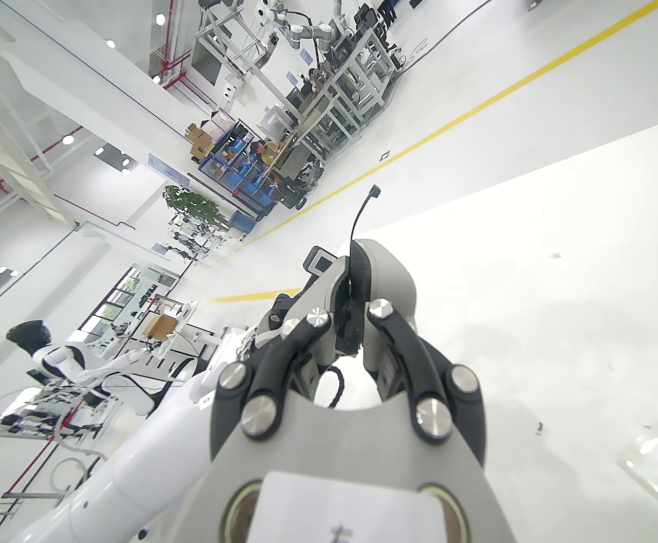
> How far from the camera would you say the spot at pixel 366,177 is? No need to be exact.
262 centimeters
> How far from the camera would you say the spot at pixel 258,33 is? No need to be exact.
372 centimeters
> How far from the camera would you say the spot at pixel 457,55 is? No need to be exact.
264 centimeters
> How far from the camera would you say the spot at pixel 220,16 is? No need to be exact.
331 centimeters
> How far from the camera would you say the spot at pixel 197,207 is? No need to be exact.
507 centimeters
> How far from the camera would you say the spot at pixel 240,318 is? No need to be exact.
291 centimeters
